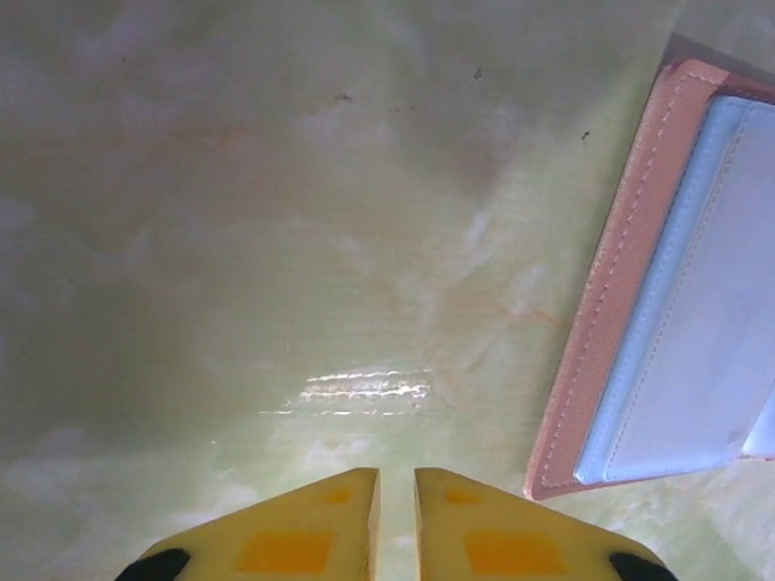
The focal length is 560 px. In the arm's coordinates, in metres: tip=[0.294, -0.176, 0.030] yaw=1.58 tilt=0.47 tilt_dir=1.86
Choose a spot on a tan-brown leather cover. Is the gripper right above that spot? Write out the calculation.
Tan-brown leather cover: at (684, 87)
Where the gripper would land: (355, 402)
Gap right in the picture ≈ 0.072 m
Gap up in the picture ≈ 0.059 m
Picture right, in the arm's axes = (cos(yaw), sin(yaw)) = (cos(1.58), sin(1.58)) = (-0.009, 1.000)
Picture up, in the arm's axes = (-sin(yaw), cos(yaw)) = (-1.000, -0.009)
Move = gap right × picture right + gap up × picture up = 0.072 × (-0.009, 1.000) + 0.059 × (-1.000, -0.009) = (-0.060, 0.071) m
New position = tip + move = (0.294, -0.176) + (-0.060, 0.071) = (0.234, -0.105) m
Distance to move = √((-0.060)² + 0.071²) = 0.093 m
Lined up (within 0.02 m)? 0.093 ≥ 0.02, so no
